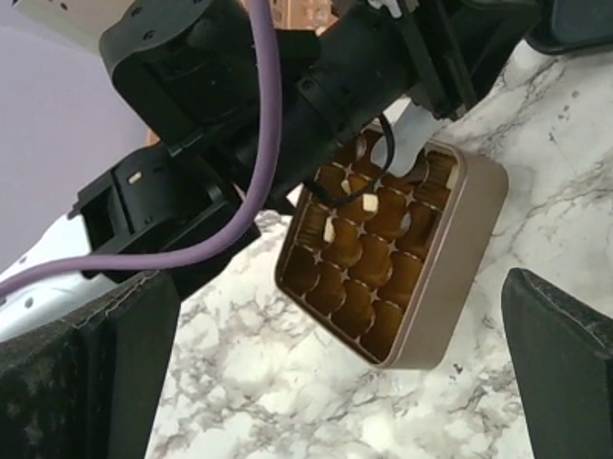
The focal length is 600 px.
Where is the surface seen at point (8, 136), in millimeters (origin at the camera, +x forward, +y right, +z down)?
(964, -460, -145)

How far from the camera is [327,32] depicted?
0.324m

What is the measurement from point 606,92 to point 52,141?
2.838 ft

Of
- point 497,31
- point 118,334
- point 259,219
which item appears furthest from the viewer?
point 259,219

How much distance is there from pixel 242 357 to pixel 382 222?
300mm

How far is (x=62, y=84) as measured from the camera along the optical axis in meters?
1.046

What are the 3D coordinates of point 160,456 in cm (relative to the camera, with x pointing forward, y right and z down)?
(85.2, -19.9, 31.1)

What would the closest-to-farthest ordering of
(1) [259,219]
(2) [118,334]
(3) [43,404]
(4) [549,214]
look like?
(3) [43,404] → (2) [118,334] → (4) [549,214] → (1) [259,219]

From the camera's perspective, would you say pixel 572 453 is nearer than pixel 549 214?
Yes

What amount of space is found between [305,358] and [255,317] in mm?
110

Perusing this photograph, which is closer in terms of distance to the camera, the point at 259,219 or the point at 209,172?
the point at 209,172

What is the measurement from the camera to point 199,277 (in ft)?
1.088

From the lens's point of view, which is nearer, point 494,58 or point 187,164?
point 187,164

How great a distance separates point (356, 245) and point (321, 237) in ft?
0.153

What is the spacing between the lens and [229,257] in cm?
32.9

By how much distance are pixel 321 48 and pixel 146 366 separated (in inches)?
8.82

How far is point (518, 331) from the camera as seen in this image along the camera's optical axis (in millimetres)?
131

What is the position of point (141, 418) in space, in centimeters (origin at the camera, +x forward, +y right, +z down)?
(13.1, -3.4, 4.0)

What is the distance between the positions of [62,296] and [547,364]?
0.268 metres

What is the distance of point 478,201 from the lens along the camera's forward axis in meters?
0.449

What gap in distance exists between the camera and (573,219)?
41.5cm

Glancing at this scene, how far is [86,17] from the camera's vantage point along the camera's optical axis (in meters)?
0.606

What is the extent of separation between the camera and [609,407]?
8.3 cm
